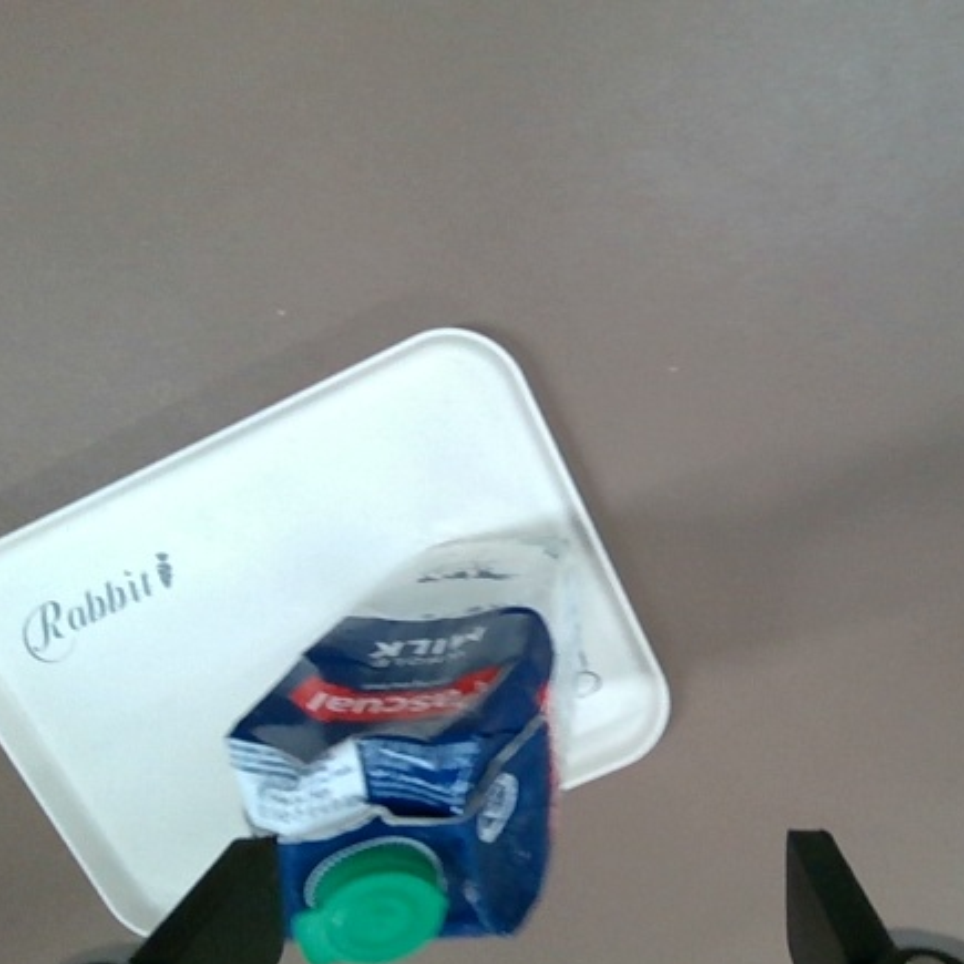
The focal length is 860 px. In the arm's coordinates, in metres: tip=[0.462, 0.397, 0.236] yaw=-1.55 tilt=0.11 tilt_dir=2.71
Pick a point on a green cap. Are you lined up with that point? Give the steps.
Green cap: at (368, 911)
Spot straight below the gripper: (559, 708)
Error right in the picture ≈ -0.030 m
Error up in the picture ≈ -0.009 m
Picture right, in the arm's axes = (cos(yaw), sin(yaw)) = (cos(-1.55), sin(-1.55)) = (0.021, -1.000)
Picture up, in the arm's axes = (-sin(yaw), cos(yaw)) = (1.000, 0.021)
Move = error right × picture right + error up × picture up = -0.030 × (0.021, -1.000) + (-0.009) × (1.000, 0.021) = (-0.010, 0.030) m
New position = tip + move = (0.462, 0.397) + (-0.010, 0.030) = (0.452, 0.427) m
Length of the move = √((-0.010)² + 0.030²) = 0.032 m
Lined up (within 0.02 m)? 0.032 ≥ 0.02, so no
